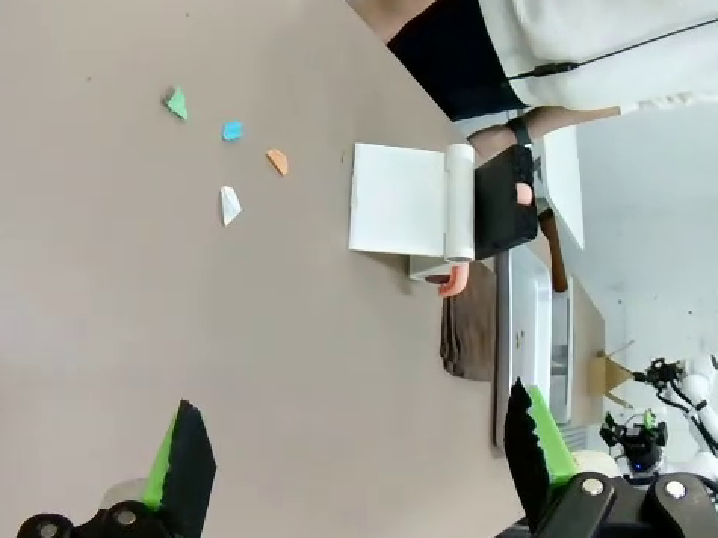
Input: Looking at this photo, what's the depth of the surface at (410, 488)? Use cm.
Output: 55.4 cm
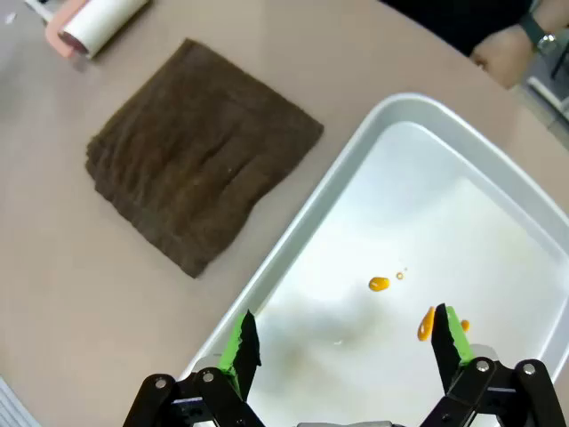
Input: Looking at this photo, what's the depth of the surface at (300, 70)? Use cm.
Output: 27.1 cm
